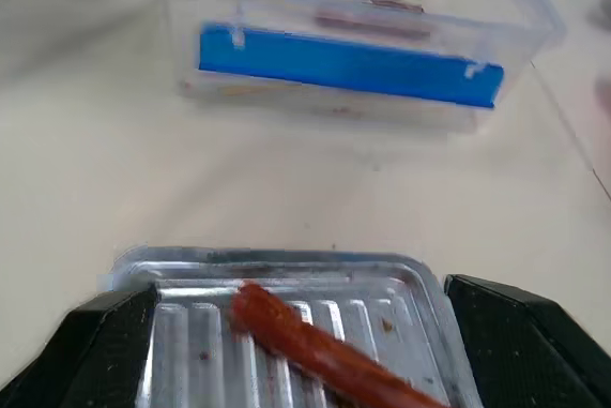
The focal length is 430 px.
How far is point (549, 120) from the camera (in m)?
0.296
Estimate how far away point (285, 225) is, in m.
0.201
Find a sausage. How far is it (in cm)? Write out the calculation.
Location: (354, 375)
Edges: (334, 390), (358, 351)
Apparent size = sqrt((358 - 334)^2 + (390 - 351)^2) = 46 px
Real size ≈ 1.6 cm
Depth = focal length * real size / apparent size = 430 * 1.6 / 46 = 15.0 cm
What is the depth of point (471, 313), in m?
0.091
